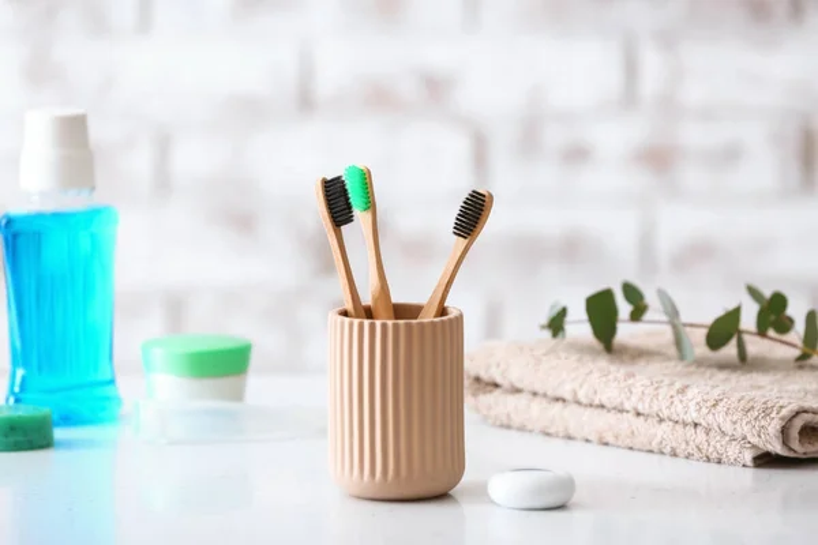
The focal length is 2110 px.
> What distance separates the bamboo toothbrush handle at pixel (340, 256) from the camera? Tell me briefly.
Around 1.18 meters.
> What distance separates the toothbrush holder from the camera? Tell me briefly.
Around 1.16 meters.
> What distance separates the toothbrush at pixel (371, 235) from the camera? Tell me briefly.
Around 1.17 meters.
